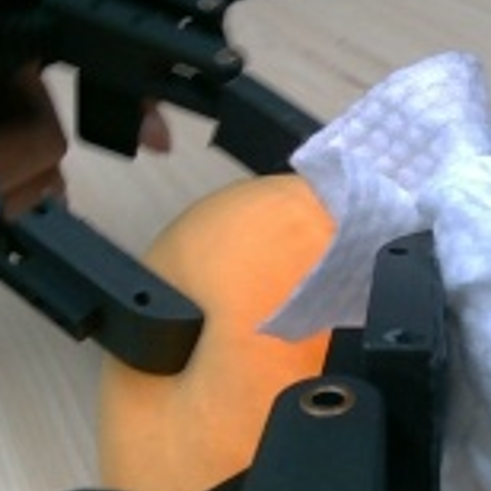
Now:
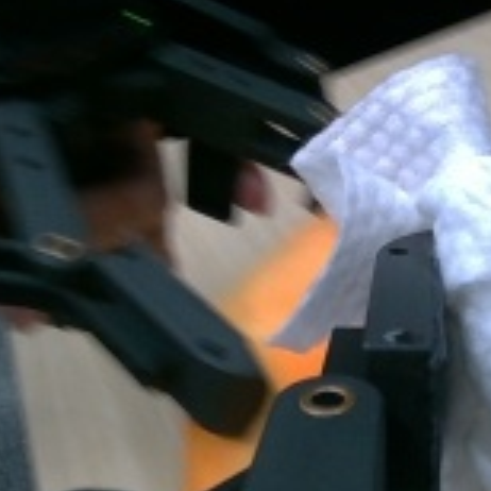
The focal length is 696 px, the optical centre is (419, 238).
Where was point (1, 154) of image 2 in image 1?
moved
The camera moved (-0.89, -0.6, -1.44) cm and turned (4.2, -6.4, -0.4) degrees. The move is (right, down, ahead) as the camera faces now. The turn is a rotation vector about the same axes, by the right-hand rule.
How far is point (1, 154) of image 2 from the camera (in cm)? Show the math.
Same point in image 1: it moved, so can't triangulate
Depth by eye ≈ 14.1 cm
